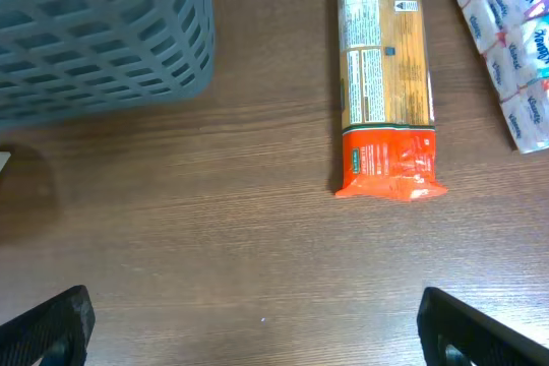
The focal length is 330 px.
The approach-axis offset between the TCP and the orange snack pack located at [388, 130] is 22.7 cm.
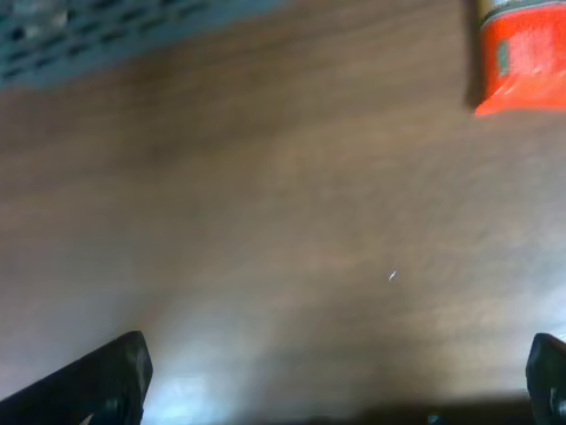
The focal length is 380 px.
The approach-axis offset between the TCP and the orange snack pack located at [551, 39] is 20.3 cm.
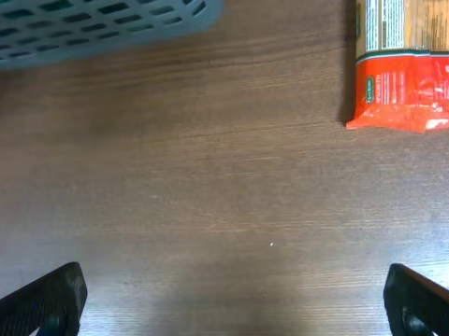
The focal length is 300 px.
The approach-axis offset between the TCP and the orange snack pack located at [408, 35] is 22.3 cm.
